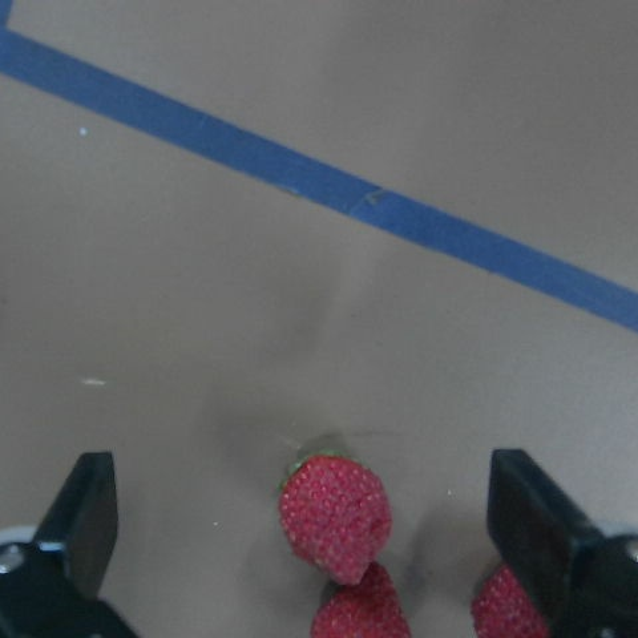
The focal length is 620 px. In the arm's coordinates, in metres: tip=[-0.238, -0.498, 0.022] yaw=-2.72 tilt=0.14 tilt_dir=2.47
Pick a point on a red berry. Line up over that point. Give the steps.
Red berry: pixel (334, 504)
Going straight down, the gripper lands at: (291, 427)
Gap right in the image ≈ 0.009 m
Gap up in the image ≈ -0.012 m
Image right, in the arm's axes = (cos(yaw), sin(yaw)) = (cos(-2.72), sin(-2.72)) = (-0.912, -0.409)
Image up, in the arm's axes = (-sin(yaw), cos(yaw)) = (0.409, -0.912)
Move = gap right × image right + gap up × image up = 0.009 × (-0.912, -0.409) + (-0.012) × (0.409, -0.912) = (-0.013, 0.007) m
Target = tip + move = (-0.238, -0.498) + (-0.013, 0.007) = (-0.251, -0.491) m
Distance to move = √((-0.013)² + 0.007²) = 0.015 m
Already lined up (within 0.02 m)? 0.015 < 0.02, so yes
